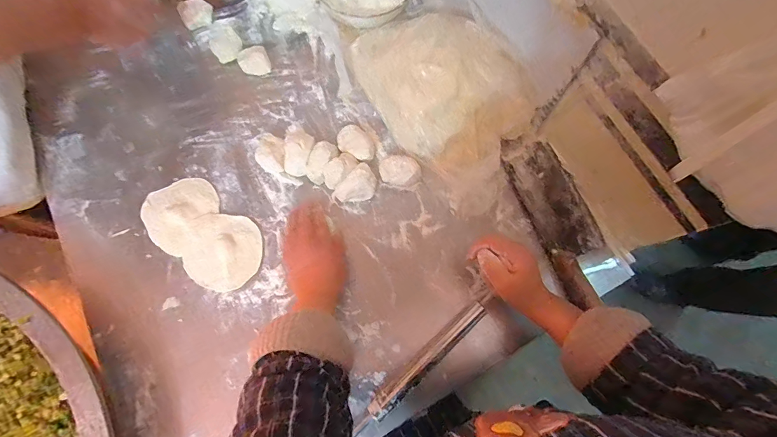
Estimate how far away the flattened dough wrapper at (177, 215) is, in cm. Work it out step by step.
Edges: (205, 179), (151, 240)
Physical size ≈ 12.0 cm
Apparent size = √((205 − 151)² + (240 − 179)²) = 81 px
Focal length ≈ 360 px
Depth = focal length × physical size ÷ apparent size = 360 × 12.0 ÷ 81 = 53.3 cm
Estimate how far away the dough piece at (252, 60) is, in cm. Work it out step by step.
Edges: (236, 60), (270, 60)
Physical size ≈ 5.7 cm
Apparent size = 270 − 236 = 34 px
Depth = focal length × physical size ÷ apparent size = 360 × 5.7 ÷ 34 = 60.4 cm
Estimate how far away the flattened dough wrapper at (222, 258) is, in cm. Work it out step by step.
Edges: (181, 253), (263, 253)
Physical size ≈ 11.6 cm
Apparent size = 263 − 181 = 82 px
Depth = focal length × physical size ÷ apparent size = 360 × 11.6 ÷ 82 = 50.9 cm
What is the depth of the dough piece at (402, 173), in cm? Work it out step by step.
Edges: (378, 171), (421, 171)
Physical size ≈ 6.6 cm
Apparent size = 421 − 378 = 43 px
Depth = focal length × physical size ÷ apparent size = 360 × 6.6 ÷ 43 = 55.3 cm
